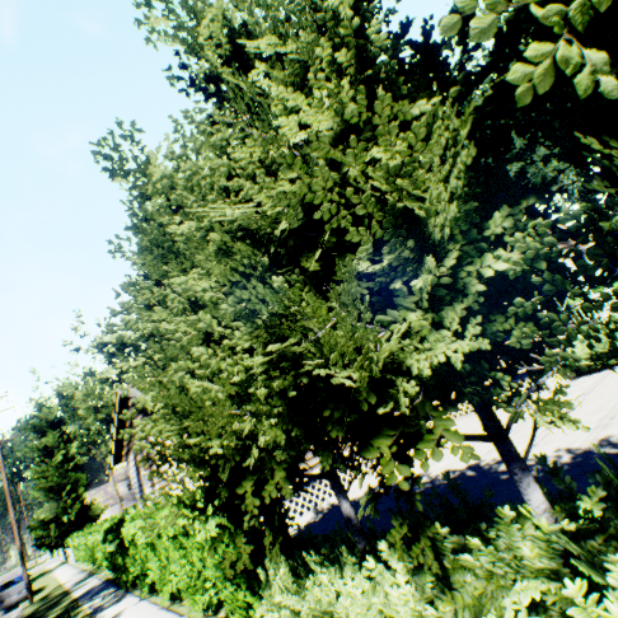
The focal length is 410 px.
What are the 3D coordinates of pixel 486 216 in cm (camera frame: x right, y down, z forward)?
(127, -67, 288)

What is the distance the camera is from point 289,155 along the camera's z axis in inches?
88.7

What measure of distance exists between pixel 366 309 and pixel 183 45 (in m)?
3.66

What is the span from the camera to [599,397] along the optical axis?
10.7 metres

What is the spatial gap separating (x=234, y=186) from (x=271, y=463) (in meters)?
3.27

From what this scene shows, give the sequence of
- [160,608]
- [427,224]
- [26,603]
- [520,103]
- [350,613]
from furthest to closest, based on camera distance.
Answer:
1. [26,603]
2. [160,608]
3. [350,613]
4. [427,224]
5. [520,103]

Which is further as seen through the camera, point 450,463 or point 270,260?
point 450,463

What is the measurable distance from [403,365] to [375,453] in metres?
0.67

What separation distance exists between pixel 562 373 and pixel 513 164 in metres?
25.7

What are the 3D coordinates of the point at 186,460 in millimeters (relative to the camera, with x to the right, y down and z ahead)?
(-1622, 1990, 5499)

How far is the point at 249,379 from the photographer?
455 cm

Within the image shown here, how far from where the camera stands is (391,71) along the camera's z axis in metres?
2.98

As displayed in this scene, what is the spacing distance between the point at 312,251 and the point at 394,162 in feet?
3.07

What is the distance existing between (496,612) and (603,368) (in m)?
13.7

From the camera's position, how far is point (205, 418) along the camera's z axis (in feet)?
15.3

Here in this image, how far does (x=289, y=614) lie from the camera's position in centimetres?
523

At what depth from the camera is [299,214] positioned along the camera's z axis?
8.01 feet

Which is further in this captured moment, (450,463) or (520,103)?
(450,463)

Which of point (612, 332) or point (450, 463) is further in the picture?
point (450, 463)

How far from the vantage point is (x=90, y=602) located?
15.4m

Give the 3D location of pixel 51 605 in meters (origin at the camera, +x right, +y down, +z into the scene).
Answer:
(-11.37, 13.04, 18.70)

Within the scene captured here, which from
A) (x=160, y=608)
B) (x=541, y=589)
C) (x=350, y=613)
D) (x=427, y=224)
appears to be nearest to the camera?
(x=427, y=224)

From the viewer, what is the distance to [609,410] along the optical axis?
9.38 metres
